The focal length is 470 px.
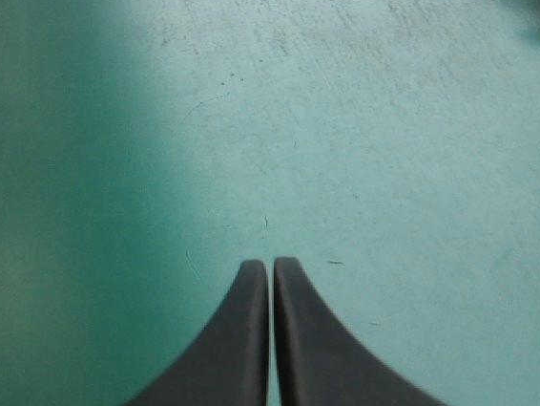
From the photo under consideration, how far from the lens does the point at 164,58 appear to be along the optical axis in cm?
40.3

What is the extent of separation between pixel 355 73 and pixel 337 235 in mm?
157

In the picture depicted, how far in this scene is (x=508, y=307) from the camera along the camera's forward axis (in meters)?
0.27

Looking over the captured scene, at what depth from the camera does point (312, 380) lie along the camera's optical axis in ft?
0.23

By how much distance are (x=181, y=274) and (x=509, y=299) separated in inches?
7.46

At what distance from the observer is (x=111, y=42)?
0.42 metres

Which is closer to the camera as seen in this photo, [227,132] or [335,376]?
[335,376]

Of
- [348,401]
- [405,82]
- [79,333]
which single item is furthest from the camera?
[405,82]

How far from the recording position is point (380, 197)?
0.32 metres

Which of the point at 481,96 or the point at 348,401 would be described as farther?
the point at 481,96

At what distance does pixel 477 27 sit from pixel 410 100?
0.392 ft

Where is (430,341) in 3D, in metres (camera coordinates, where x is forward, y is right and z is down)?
(0.263, 0.087, 0.074)

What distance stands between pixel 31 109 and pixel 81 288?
170 mm

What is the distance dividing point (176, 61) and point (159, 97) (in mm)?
46

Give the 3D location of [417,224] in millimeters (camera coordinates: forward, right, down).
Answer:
(304, 94, 13)

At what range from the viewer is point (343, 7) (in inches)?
17.36

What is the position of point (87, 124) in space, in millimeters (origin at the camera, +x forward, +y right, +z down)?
(360, -141, -60)

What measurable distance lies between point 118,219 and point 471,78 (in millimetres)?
292

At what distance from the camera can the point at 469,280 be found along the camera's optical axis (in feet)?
0.93

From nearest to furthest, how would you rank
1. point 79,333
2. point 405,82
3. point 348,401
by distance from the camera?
point 348,401 < point 79,333 < point 405,82

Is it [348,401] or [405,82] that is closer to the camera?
[348,401]

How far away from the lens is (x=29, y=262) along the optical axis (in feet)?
0.97

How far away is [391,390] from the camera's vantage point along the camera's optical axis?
66mm
